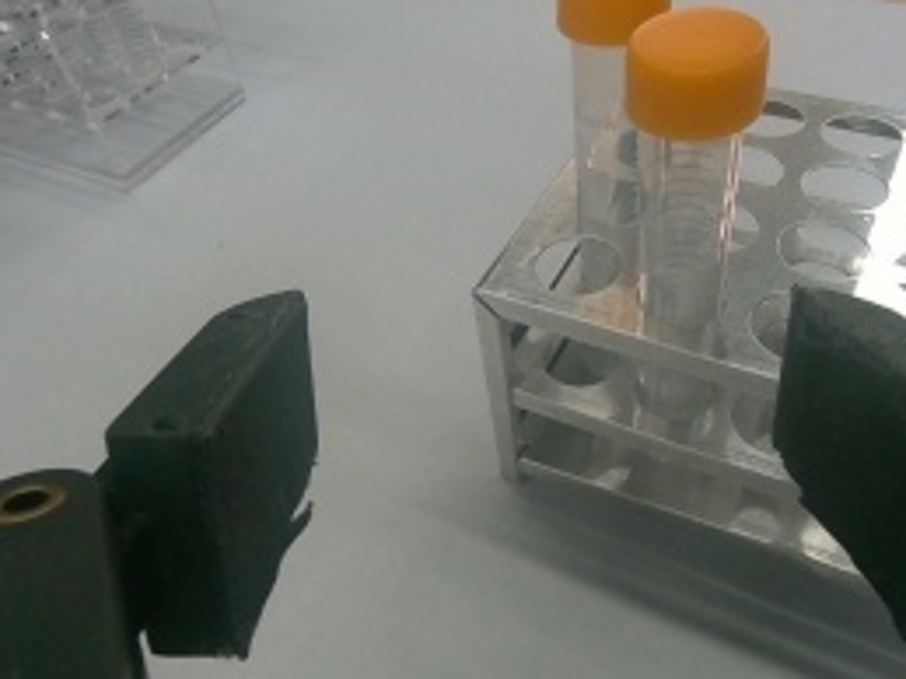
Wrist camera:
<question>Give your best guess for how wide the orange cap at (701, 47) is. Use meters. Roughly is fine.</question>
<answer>0.02 meters</answer>
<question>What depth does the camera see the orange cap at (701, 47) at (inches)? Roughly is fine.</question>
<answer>4 inches</answer>
